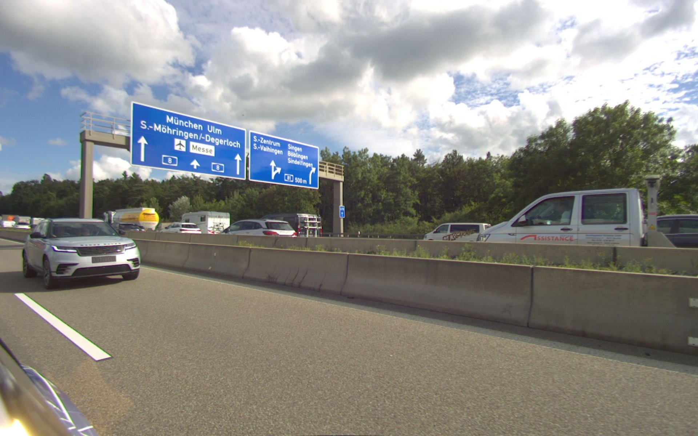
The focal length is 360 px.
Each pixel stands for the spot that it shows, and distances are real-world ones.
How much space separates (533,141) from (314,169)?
839 inches

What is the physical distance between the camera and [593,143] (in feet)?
93.4

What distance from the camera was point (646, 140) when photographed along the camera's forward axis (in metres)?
28.4

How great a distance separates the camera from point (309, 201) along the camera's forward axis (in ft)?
192

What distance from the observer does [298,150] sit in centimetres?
3607

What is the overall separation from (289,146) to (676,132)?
3201cm

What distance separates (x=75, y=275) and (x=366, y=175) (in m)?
38.8

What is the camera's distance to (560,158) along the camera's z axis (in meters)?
29.1

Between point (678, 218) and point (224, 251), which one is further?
point (224, 251)

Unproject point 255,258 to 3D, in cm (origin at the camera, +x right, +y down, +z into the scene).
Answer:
(-233, 107, 957)

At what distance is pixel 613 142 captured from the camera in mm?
27677

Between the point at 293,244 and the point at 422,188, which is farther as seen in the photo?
the point at 422,188

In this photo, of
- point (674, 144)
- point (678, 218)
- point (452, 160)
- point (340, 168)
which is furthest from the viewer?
point (452, 160)

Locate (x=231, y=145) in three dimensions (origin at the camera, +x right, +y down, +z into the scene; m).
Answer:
(-9.41, -5.77, 30.36)

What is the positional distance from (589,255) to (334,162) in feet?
140

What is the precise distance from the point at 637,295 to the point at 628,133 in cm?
3061

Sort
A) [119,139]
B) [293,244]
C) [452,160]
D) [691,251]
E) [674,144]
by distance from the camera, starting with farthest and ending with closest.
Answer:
[452,160]
[674,144]
[119,139]
[293,244]
[691,251]

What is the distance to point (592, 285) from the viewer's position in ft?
15.4

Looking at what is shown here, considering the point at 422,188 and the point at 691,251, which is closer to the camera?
the point at 691,251

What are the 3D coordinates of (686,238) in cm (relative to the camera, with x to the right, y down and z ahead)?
(564, 34, 596)

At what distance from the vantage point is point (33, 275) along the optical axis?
1009 cm

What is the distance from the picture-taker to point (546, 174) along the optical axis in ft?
118

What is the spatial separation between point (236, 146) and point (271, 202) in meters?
30.1
